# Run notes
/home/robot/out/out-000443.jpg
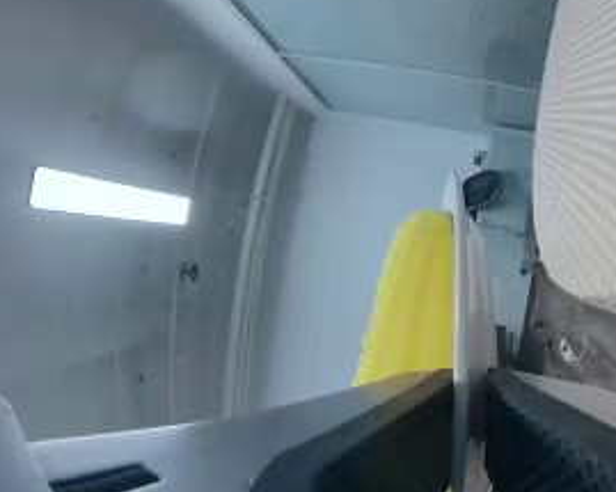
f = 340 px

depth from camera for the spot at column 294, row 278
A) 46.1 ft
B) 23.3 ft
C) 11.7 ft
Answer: C
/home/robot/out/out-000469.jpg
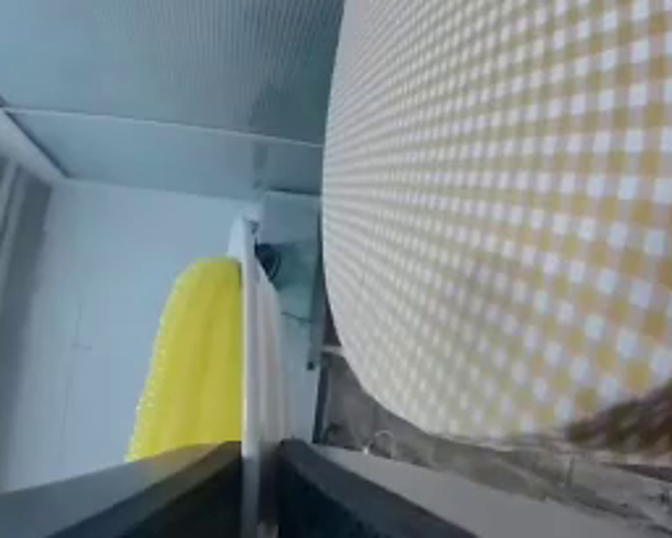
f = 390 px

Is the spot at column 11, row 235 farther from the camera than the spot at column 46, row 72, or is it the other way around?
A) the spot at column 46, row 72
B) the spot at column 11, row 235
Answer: B
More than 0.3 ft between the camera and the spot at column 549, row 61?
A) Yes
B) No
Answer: A
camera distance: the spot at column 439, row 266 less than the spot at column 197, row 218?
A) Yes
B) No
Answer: A
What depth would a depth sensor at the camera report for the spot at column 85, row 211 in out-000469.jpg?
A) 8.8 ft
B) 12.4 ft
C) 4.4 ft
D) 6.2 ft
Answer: A
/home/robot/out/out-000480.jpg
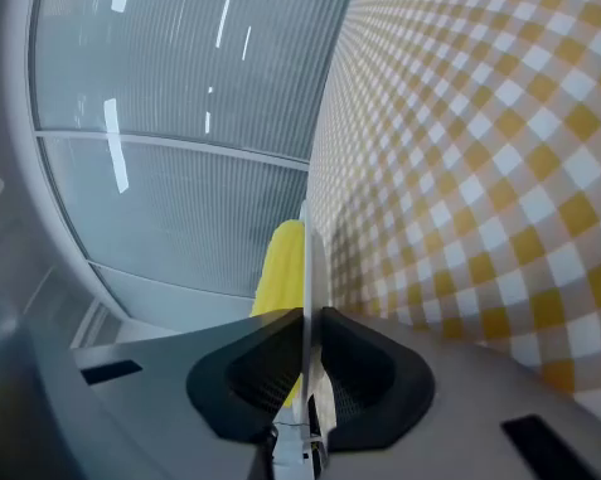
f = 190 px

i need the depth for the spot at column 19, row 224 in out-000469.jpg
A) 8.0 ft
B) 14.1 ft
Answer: A
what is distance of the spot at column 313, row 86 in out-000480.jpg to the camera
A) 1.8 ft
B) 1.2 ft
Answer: A
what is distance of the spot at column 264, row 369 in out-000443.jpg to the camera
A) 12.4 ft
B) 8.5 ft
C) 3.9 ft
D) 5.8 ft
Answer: A
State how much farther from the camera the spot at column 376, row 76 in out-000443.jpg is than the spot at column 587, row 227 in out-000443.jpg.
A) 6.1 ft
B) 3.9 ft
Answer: A
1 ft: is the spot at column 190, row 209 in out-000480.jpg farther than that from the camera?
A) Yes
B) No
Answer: A
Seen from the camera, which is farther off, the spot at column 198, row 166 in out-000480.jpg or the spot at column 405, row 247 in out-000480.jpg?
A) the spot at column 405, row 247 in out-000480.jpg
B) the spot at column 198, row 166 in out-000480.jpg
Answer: B
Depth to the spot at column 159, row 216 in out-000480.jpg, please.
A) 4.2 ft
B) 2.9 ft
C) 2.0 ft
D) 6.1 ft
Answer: B
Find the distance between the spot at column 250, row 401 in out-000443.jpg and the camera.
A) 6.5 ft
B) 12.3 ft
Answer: B
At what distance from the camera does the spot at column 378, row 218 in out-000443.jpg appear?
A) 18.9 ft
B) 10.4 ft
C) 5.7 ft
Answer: B
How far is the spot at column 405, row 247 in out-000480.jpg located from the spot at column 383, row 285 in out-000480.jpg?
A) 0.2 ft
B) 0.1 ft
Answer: B
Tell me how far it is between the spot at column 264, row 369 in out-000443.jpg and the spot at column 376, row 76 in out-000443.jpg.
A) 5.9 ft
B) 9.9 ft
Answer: B
